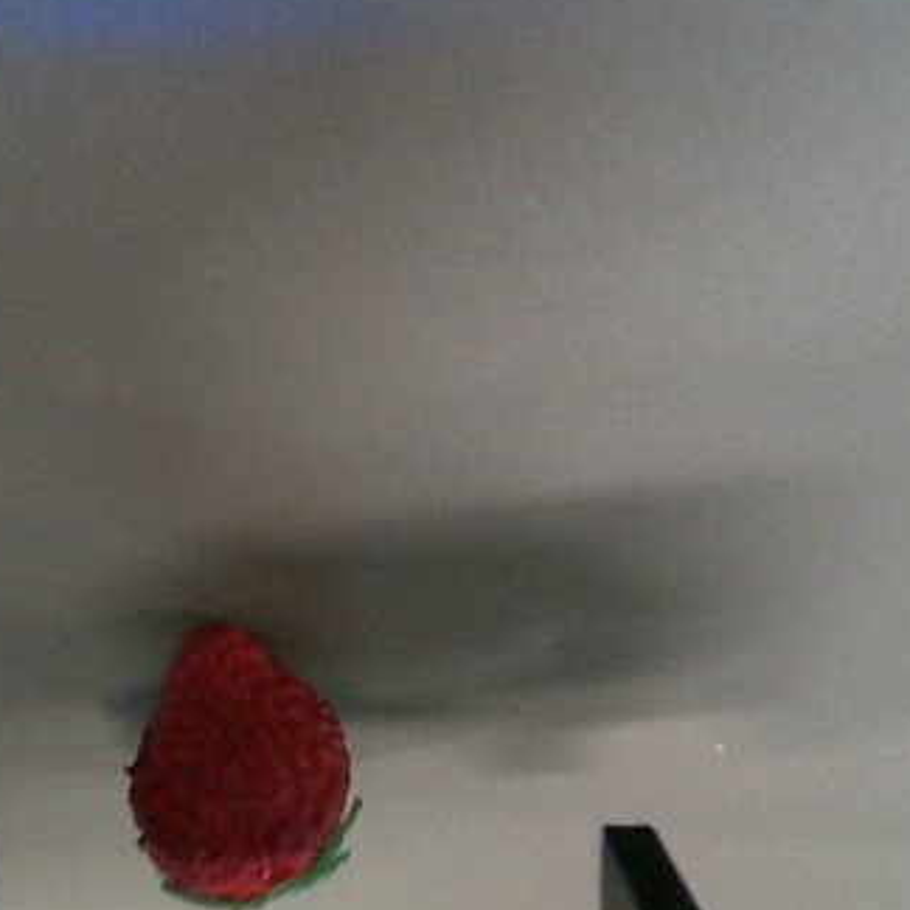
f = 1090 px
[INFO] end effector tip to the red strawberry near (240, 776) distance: 3.0 centimetres
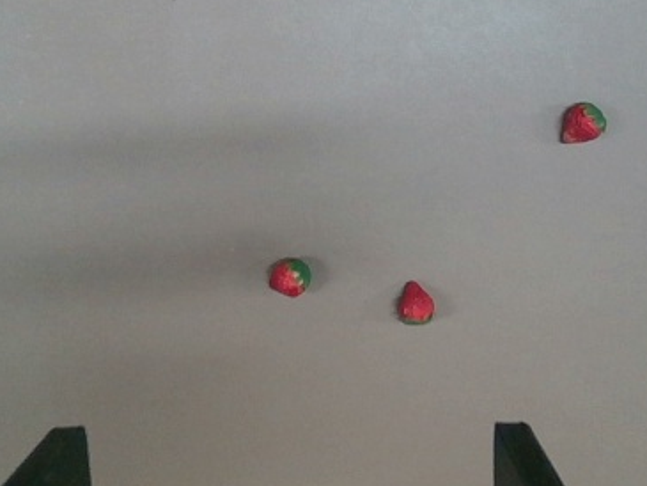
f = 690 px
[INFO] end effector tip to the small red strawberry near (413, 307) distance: 42.7 centimetres
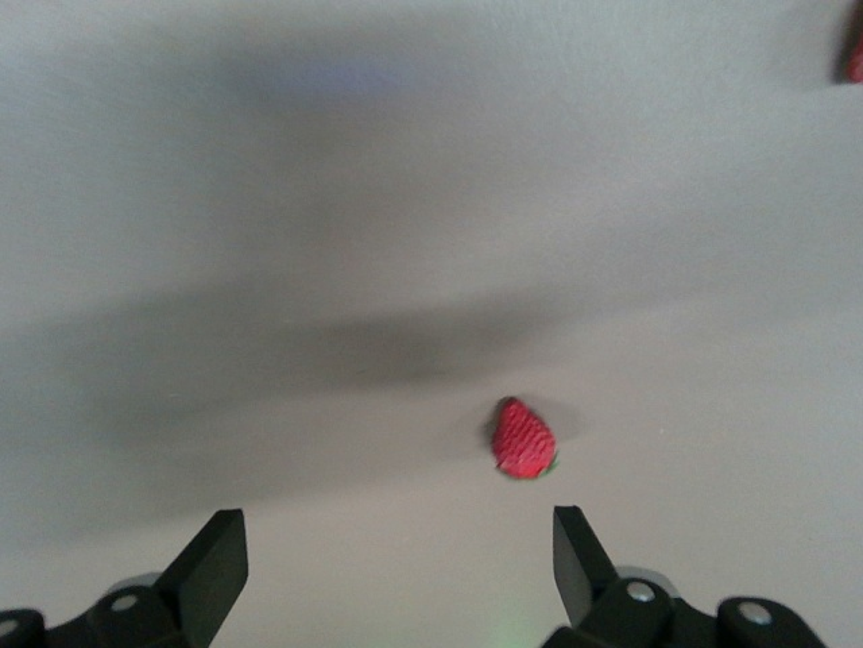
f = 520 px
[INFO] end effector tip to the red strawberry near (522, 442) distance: 9.4 centimetres
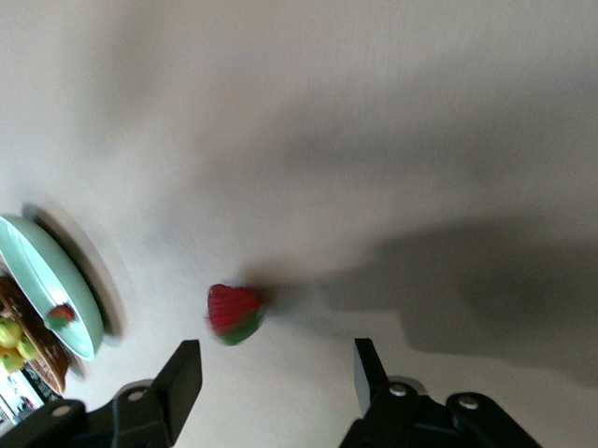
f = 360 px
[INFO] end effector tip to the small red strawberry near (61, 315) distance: 40.3 centimetres
